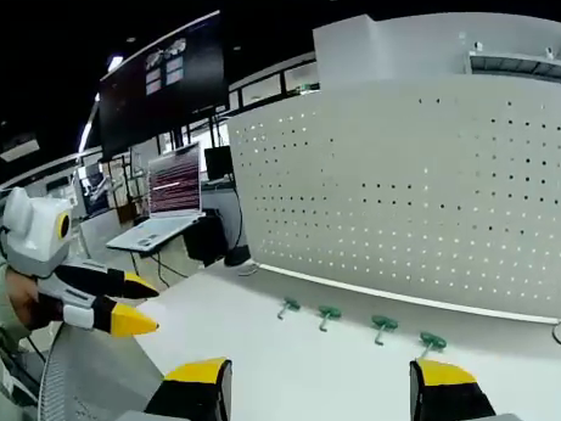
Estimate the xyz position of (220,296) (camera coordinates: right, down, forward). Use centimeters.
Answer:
(-13.3, 18.2, 52.8)

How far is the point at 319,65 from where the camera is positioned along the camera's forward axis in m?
2.713

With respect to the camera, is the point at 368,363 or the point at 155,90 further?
the point at 155,90

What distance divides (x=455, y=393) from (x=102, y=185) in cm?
485.0

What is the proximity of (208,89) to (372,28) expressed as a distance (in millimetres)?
2630

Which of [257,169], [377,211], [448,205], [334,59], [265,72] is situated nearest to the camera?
[448,205]

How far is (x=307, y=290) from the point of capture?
0.494 m

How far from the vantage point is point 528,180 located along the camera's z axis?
8.67 inches

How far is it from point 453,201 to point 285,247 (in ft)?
1.166

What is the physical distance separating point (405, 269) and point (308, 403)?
26.4 cm

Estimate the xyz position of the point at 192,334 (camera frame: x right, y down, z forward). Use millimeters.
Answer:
(-166, 216, 410)

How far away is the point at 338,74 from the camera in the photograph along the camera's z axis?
2.602 metres

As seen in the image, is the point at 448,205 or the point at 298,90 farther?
the point at 298,90

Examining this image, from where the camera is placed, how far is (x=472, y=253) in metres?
0.299

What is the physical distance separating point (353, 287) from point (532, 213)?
0.348 meters

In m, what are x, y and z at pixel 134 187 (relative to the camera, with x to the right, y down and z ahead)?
(-2.687, -0.482, 4.182)

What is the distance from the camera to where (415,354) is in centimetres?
27.1

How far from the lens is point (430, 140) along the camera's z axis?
0.308 metres

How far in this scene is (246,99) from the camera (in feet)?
14.909

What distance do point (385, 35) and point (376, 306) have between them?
3.018 metres

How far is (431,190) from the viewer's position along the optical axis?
0.325 meters

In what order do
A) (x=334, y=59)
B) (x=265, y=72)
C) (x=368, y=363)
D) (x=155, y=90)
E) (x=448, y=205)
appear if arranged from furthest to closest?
(x=265, y=72) > (x=334, y=59) > (x=155, y=90) > (x=448, y=205) > (x=368, y=363)

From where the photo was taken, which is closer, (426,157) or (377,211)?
(426,157)
